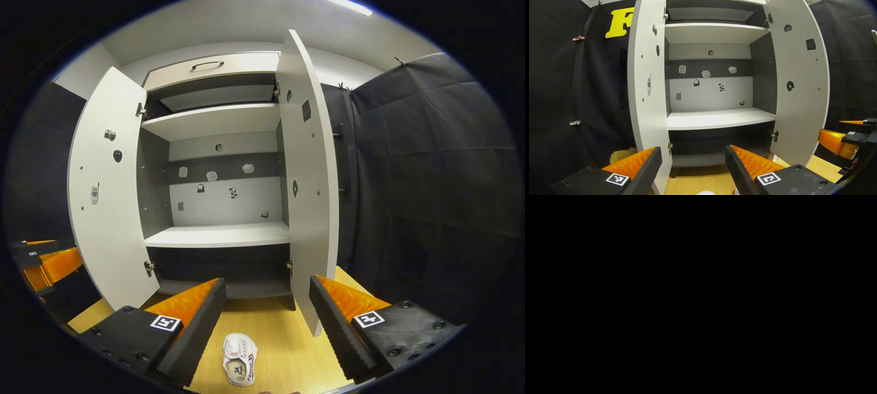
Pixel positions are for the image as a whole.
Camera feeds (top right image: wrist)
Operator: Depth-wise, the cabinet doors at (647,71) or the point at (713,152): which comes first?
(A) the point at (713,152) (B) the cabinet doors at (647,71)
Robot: B
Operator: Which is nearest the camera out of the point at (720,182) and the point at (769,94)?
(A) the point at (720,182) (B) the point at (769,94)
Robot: A
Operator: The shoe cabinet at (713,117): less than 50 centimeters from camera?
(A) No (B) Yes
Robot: A
